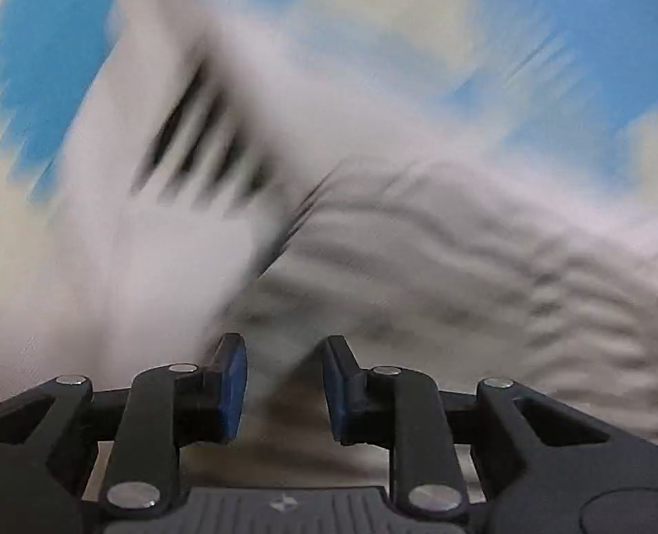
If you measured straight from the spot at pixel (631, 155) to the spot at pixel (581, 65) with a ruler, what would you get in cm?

Close to 9.0 cm.

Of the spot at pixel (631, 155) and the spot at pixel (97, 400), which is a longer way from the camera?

The farther one is the spot at pixel (631, 155).

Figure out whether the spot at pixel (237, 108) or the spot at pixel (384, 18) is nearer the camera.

The spot at pixel (237, 108) is closer to the camera.

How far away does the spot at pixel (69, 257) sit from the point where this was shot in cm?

Close to 17.4 cm.

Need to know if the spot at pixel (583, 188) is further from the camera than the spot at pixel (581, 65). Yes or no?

no

